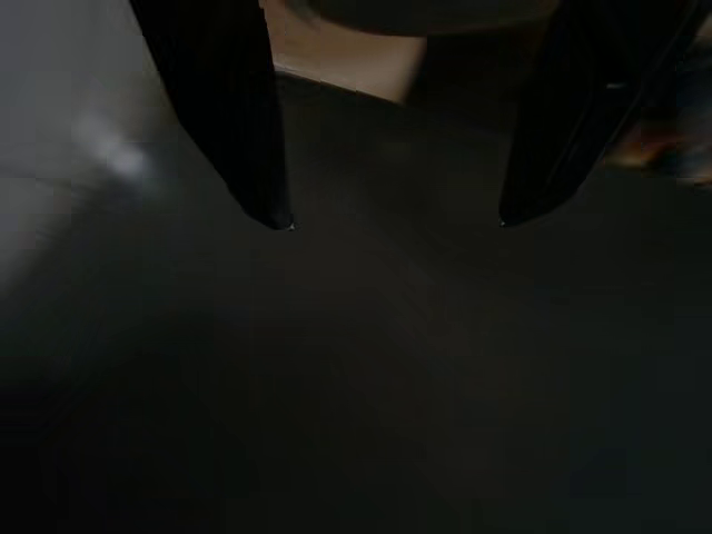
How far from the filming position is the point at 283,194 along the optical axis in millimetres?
99

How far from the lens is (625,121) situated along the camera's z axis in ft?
0.233

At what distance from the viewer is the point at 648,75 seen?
65 millimetres
